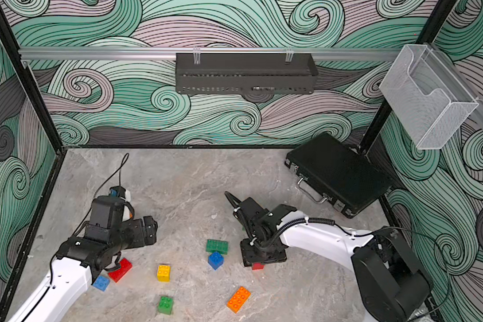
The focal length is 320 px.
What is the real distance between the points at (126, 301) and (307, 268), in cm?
51.6
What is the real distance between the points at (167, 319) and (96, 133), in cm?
73.4
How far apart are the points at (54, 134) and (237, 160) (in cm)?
69.4
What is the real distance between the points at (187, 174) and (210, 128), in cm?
20.2
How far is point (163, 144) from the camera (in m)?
1.274
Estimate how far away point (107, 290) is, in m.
0.883
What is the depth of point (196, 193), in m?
1.101
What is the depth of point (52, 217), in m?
1.038
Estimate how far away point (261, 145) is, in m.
1.276
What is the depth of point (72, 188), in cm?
112.1
